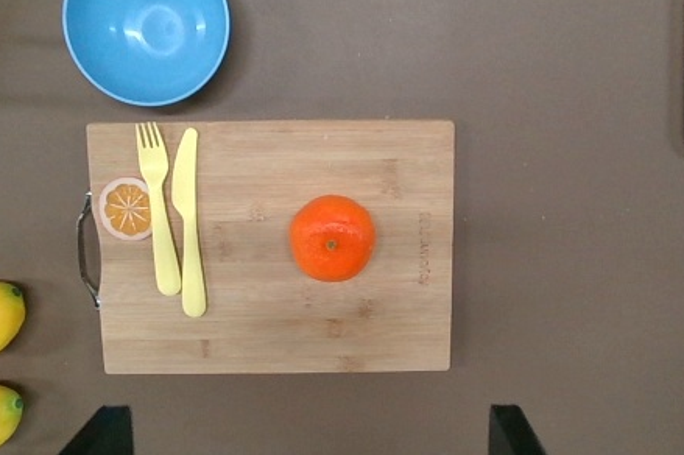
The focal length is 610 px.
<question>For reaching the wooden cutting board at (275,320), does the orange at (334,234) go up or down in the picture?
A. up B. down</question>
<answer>B</answer>
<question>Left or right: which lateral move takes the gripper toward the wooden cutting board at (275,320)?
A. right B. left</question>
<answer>B</answer>
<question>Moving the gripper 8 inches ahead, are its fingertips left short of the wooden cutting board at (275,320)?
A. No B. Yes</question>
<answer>B</answer>
